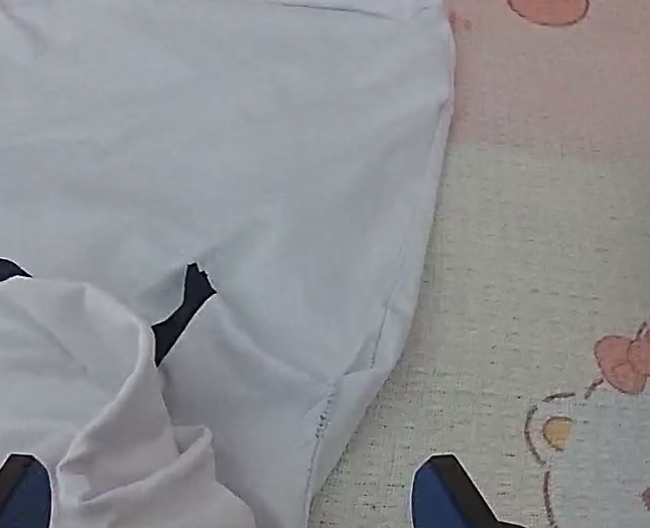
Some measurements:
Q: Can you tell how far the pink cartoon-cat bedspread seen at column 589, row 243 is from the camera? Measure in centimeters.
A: 27.8 cm
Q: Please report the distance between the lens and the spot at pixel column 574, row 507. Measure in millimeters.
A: 194 mm
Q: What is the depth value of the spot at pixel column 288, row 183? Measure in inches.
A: 11.3 in
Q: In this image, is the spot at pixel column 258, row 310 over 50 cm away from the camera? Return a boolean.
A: False
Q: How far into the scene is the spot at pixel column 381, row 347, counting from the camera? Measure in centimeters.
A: 22.1 cm
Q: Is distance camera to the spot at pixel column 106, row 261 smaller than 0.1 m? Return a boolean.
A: False
